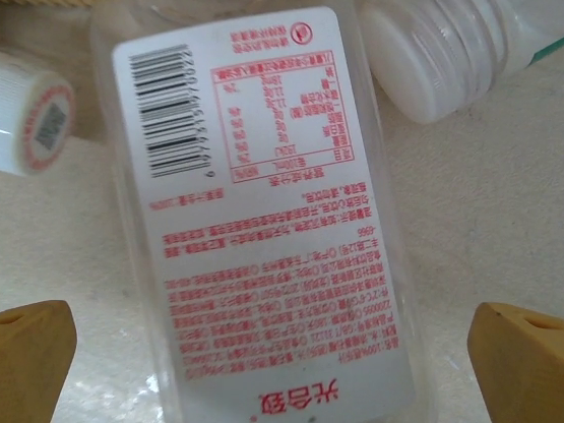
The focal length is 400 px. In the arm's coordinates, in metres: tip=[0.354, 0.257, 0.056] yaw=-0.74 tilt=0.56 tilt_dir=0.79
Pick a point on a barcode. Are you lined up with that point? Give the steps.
Barcode: pixel (164, 76)
Spot straight below the gripper: (271, 320)
Offset right in the image ≈ -0.024 m
Offset up in the image ≈ 0.055 m
Image right, in the arm's axes = (cos(yaw), sin(yaw)) = (cos(-0.74), sin(-0.74)) = (0.738, -0.674)
Image up, in the arm's axes = (-sin(yaw), cos(yaw)) = (0.674, 0.738)
Move = offset right * image right + offset up * image up = -0.024 * (0.738, -0.674) + 0.055 * (0.674, 0.738) = (0.019, 0.057) m
Goal = tip + move = (0.354, 0.257) + (0.019, 0.057) = (0.373, 0.314) m
Length of the move = sqrt(0.019^2 + 0.057^2) = 0.060 m
Lined up (within 0.02 m)? 0.060 >= 0.02, so no
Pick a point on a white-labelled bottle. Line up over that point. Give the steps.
White-labelled bottle: pixel (505, 0)
Spot straight below the gripper: (271, 320)
Offset right in the image ≈ 0.062 m
Offset up in the image ≈ 0.081 m
Image right, in the arm's axes = (cos(yaw), sin(yaw)) = (cos(-0.74), sin(-0.74)) = (0.738, -0.674)
Image up, in the arm's axes = (-sin(yaw), cos(yaw)) = (0.674, 0.738)
Move = offset right * image right + offset up * image up = 0.062 * (0.738, -0.674) + 0.081 * (0.674, 0.738) = (0.100, 0.018) m
Goal = tip + move = (0.354, 0.257) + (0.100, 0.018) = (0.454, 0.275) m
Length of the move = sqrt(0.100^2 + 0.018^2) = 0.102 m
Lined up to begin with (within 0.02 m)? 0.102 >= 0.02, so no
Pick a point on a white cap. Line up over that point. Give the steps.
White cap: pixel (10, 105)
Spot straight below the gripper: (271, 320)
Offset right in the image ≈ -0.063 m
Offset up in the image ≈ 0.052 m
Image right, in the arm's axes = (cos(yaw), sin(yaw)) = (cos(-0.74), sin(-0.74)) = (0.738, -0.674)
Image up, in the arm's axes = (-sin(yaw), cos(yaw)) = (0.674, 0.738)
Move = offset right * image right + offset up * image up = -0.063 * (0.738, -0.674) + 0.052 * (0.674, 0.738) = (-0.011, 0.081) m
Goal = tip + move = (0.354, 0.257) + (-0.011, 0.081) = (0.343, 0.338) m
Length of the move = sqrt((-0.011)^2 + 0.081^2) = 0.082 m
Lined up to begin with (within 0.02 m)? 0.082 >= 0.02, so no
